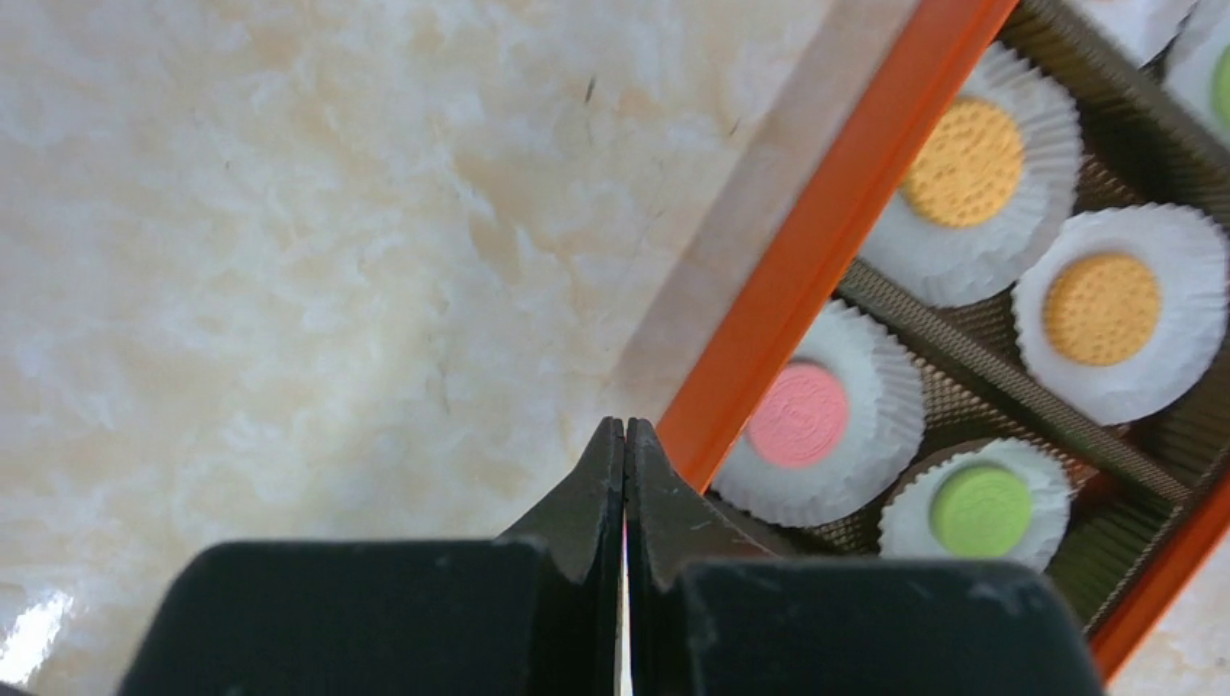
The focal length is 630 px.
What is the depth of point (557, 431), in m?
0.254
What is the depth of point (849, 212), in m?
0.201
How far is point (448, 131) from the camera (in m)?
0.223
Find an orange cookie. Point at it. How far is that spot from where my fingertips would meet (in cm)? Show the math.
Where the fingertips would meet: at (625, 429), depth ≈ 14.9 cm
Orange cookie: at (962, 177), depth ≈ 23.7 cm
Forward = object depth - fingertip depth = 23.7 - 14.9 = 8.8 cm
Right of the fingertips ≈ 12.8 cm
Down from the fingertips ≈ -8.4 cm
Straight-line distance = √(forward² + right² + down²) = √(8.8² + 12.8² + (-8.4)²) = 17.7 cm
